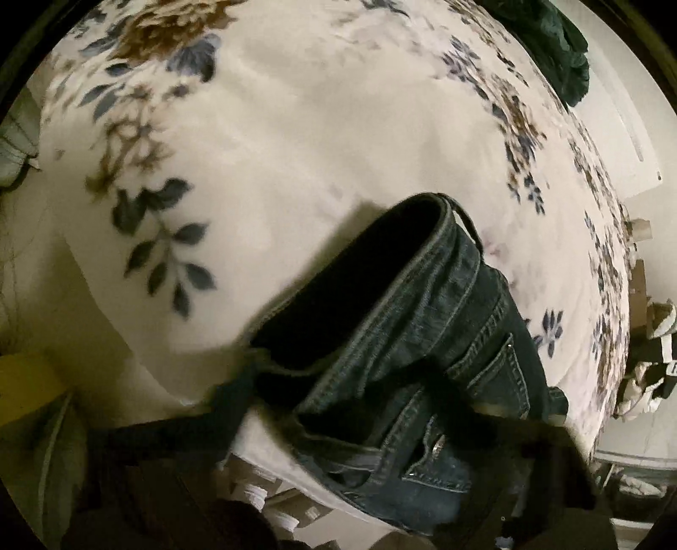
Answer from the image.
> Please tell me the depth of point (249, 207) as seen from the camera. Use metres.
Around 0.139 metres
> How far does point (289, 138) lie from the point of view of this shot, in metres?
Around 0.146 metres
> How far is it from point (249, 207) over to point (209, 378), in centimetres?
Around 10.2 centimetres
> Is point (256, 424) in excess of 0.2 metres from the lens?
Nope
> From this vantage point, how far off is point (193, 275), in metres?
Around 0.128 metres
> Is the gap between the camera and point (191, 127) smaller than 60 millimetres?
Nope
